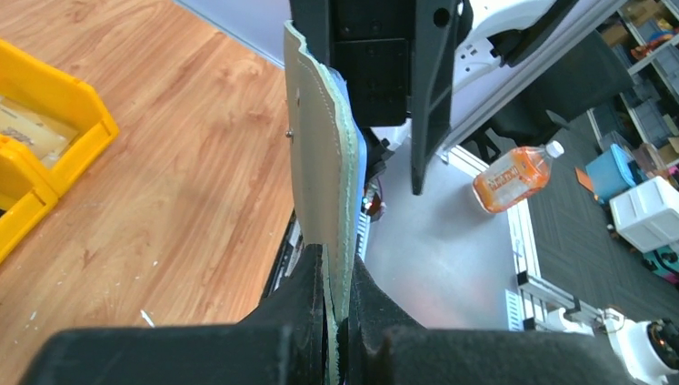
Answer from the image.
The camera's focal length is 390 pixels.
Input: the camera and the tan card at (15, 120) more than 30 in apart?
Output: nope
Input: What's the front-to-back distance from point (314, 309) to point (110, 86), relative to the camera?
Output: around 19.0 in
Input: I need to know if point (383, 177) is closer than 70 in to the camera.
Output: yep
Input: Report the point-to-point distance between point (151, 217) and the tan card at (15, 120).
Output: around 7.5 in
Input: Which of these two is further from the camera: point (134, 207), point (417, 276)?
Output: point (417, 276)
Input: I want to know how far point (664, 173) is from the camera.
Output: around 144.2 in
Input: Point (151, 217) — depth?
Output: around 19.6 in
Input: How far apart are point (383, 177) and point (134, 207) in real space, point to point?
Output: around 17.9 in
